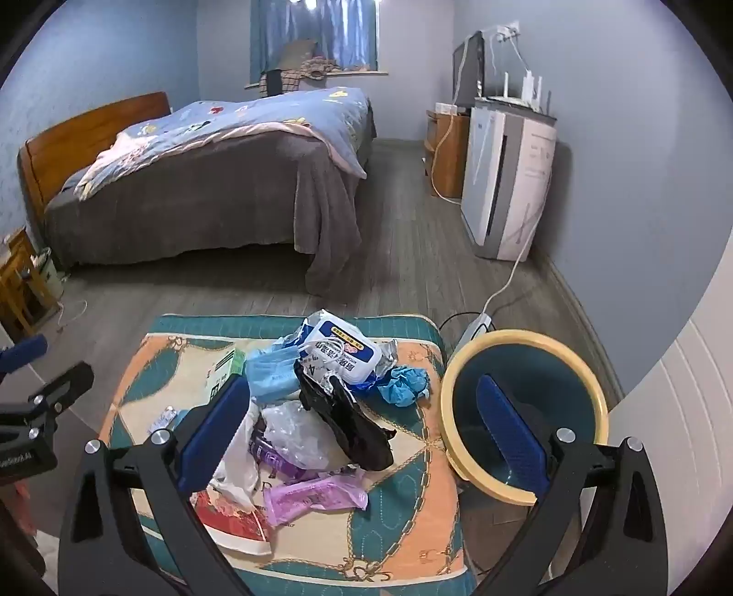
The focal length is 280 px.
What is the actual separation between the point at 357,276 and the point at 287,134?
0.502m

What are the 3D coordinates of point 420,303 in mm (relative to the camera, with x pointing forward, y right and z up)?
(831, 172, -9)

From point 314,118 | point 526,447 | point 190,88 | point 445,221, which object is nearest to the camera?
point 526,447

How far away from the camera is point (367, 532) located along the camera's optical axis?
21.0 cm

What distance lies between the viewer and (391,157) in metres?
2.313

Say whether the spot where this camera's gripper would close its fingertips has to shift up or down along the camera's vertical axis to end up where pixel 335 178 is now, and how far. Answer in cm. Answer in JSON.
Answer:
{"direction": "up", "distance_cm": 38.8}

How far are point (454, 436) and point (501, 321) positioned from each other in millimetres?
592

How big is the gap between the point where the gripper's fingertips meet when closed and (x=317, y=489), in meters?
0.189

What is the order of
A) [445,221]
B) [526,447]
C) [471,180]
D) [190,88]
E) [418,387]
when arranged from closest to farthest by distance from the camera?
[526,447] → [418,387] → [471,180] → [445,221] → [190,88]

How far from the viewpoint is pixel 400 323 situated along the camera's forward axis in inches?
16.99

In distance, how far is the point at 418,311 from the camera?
2.638 ft

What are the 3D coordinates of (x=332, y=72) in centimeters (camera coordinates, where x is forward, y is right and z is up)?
(233.1, -33.2, 249.0)

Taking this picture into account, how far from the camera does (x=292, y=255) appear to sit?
40.79 inches

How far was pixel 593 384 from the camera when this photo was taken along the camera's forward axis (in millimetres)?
294

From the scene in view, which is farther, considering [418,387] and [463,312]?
[463,312]

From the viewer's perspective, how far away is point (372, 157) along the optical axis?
2.313 m

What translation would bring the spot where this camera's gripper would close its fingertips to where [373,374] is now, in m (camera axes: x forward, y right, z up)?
(0.211, 0.012, -0.056)

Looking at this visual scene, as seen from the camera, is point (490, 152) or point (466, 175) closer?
point (490, 152)

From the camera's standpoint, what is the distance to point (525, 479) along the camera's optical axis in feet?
0.203

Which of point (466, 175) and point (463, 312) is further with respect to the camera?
point (466, 175)

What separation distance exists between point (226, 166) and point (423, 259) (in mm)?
744

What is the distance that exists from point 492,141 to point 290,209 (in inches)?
27.03

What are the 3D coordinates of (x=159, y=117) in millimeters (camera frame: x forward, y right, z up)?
(1794, -2025, 1816)

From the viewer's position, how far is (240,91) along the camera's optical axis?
95.12 inches

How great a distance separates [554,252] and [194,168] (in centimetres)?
127.4

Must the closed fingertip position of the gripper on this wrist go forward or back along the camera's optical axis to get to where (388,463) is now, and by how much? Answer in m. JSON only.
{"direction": "forward", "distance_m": 0.095}

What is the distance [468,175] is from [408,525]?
1240mm
